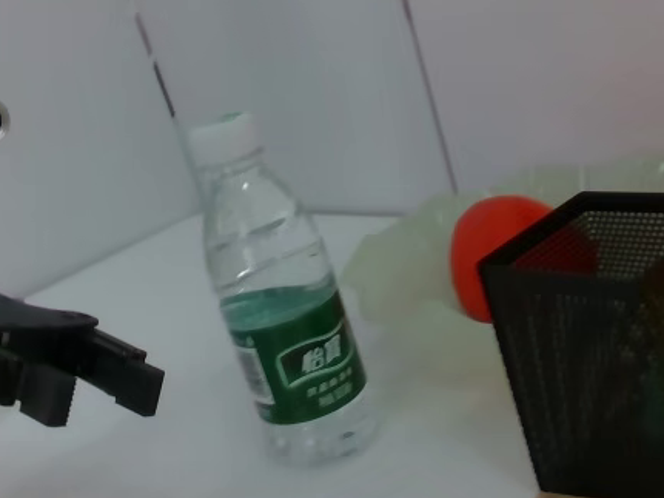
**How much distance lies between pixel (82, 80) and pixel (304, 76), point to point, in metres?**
Approximately 0.269 m.

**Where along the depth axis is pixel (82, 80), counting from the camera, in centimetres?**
Approximately 96.7 cm.

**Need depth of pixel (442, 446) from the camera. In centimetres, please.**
Approximately 45.8 cm.

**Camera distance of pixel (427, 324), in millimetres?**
Approximately 577 mm.

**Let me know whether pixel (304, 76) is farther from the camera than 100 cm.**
No.

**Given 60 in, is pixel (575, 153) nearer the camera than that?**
Yes.

